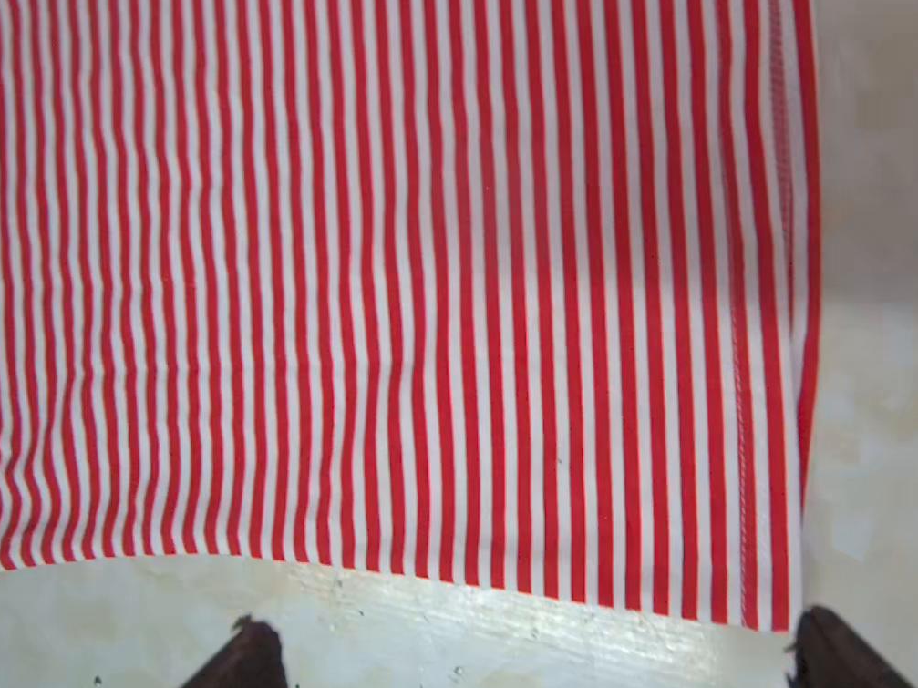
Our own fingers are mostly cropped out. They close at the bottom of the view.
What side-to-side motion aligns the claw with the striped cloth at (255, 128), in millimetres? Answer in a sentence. The left-right offset of the striped cloth at (255, 128) with respect to the end effector is 115 millimetres to the left.
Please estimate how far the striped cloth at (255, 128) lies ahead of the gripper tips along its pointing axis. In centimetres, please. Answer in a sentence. To be level with the striped cloth at (255, 128), the gripper must still advance 18.0 centimetres.
